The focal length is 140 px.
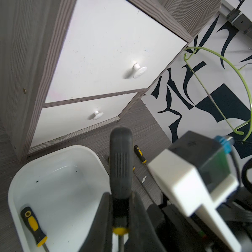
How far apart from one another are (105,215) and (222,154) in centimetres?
7.7

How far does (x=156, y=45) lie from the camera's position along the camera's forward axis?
0.24 m

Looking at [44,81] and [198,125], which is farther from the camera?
[198,125]

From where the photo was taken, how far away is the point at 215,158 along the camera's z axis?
0.295 ft

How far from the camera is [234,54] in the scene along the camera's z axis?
541 millimetres

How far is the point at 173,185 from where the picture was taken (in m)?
0.09

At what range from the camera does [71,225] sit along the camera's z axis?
0.27 metres

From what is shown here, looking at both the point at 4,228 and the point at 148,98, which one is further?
the point at 148,98

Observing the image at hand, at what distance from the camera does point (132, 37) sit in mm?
186

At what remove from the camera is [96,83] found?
0.22m

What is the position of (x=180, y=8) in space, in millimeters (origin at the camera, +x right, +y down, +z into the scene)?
(127, -261, 332)

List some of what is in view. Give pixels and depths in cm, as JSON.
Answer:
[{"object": "held file", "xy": [121, 166], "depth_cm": 8.1}, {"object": "storage box", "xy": [43, 187], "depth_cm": 26.8}, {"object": "cabinet", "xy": [11, 65], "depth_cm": 18.5}]

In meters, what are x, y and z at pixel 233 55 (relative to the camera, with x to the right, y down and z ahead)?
(0.400, -0.249, 0.545)

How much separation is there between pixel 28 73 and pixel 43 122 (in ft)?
0.28

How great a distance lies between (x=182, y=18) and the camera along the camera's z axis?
0.34 m

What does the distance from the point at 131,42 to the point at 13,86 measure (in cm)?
18.5

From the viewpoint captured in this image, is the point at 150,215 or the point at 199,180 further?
the point at 150,215

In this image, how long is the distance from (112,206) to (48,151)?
11.38 inches
